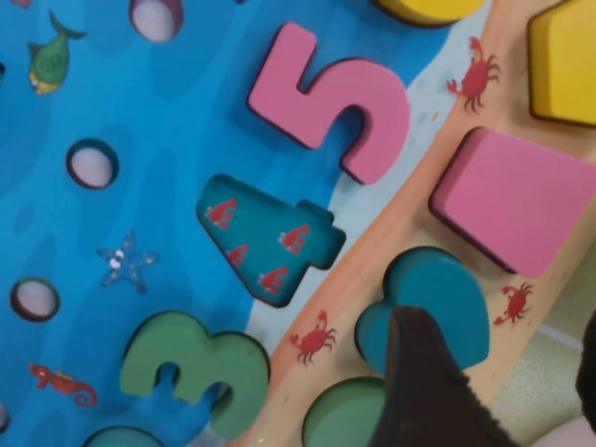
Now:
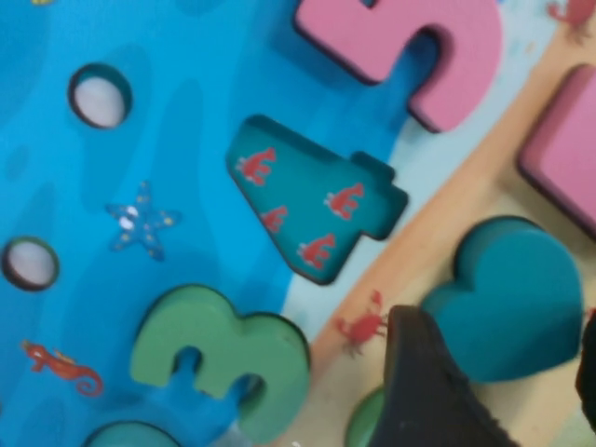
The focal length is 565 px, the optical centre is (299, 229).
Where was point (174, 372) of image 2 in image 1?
[156, 384]
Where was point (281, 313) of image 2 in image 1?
[245, 331]
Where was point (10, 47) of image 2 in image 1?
[16, 125]
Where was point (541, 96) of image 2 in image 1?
[445, 153]
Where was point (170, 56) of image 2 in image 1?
[149, 129]
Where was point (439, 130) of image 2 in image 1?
[365, 183]
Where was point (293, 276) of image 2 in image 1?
[254, 301]
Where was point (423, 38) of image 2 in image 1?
[350, 113]
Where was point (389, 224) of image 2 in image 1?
[331, 257]
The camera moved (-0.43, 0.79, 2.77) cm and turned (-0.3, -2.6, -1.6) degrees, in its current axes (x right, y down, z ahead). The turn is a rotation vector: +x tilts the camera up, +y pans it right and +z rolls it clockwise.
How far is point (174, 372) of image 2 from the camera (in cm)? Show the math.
Match in image 1: (156, 384)
Lens distortion: small
With the camera's turn undone = (156, 384) rotated by (0.3, 2.6, 1.6) degrees = (179, 376)
Disparity in x = 179 - 174 = 5 px, too small to triangulate
Depth ≈ 12.6 cm
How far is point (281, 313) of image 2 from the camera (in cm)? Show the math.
Match in image 1: (245, 331)
Lens distortion: small
With the camera's turn undone = (245, 331) rotated by (0.3, 2.6, 1.6) degrees = (268, 326)
Disparity in x = 268 - 281 = -13 px
Pixels from centre = 268 - 299 = -31 px
Depth = (focal length × move right - pixels from centre × move ahead) / disparity = (565 × (-0.43) - (-31) × 2.77) / (-13) = (-242.95 - (-85.87)) / (-13) = -157.08 / (-13) = 12.1 cm
